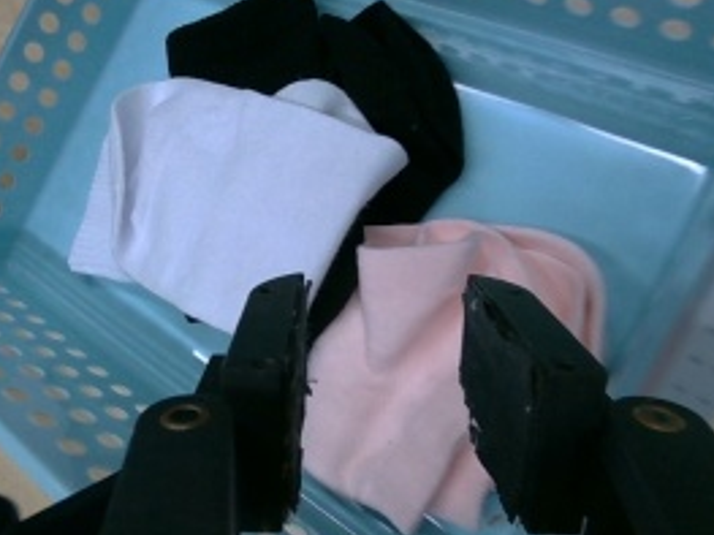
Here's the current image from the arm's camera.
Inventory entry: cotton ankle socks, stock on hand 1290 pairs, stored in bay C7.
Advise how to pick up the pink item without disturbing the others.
Pinch a fold and lift slowly.

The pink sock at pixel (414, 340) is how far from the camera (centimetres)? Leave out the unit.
18.9

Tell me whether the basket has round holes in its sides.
Yes, the basket's sides have rows of round holes.

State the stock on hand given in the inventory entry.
1290 pairs

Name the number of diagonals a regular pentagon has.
A regular pentagon has five diagonals.

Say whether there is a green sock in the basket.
No, there is no green sock in the basket.

